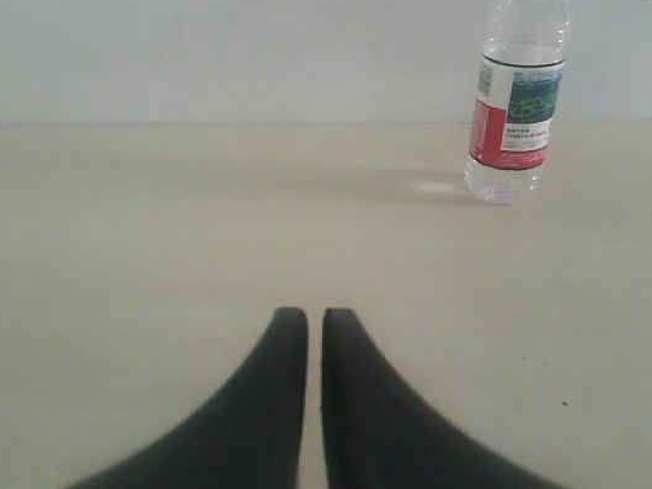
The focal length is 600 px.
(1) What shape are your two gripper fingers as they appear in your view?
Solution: They look like dark wedges that narrow towards their tips.
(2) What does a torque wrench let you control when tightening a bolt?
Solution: How much turning force is applied
(3) Is point column 469, row 276 or is point column 35, row 394 the farther one from the camera?
Solution: Farther: point column 469, row 276
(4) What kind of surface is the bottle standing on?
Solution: It is standing on a plain, flat, beige surface, with a pale wall behind it.
(5) What's the distance to point column 129, row 265 from the camera position?
Solution: Close to 46 cm.
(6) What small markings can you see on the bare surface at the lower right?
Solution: There are a couple of tiny dark specks on it.
(7) Please tell me the depth of the red-and-white label at column 522, row 104 as seen from the camera.
Solution: About 47 cm from the camera.
(8) is point column 181, row 208 further away than 90 cm from cam
Reply YES or NO.
Solution: NO
